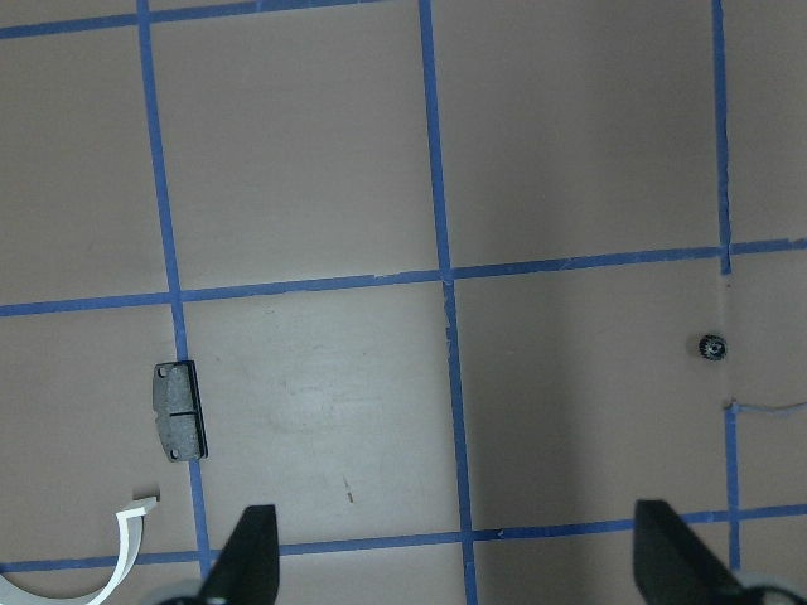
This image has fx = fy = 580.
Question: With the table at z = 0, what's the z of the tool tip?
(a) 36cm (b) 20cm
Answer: a

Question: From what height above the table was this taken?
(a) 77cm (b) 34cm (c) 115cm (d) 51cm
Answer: d

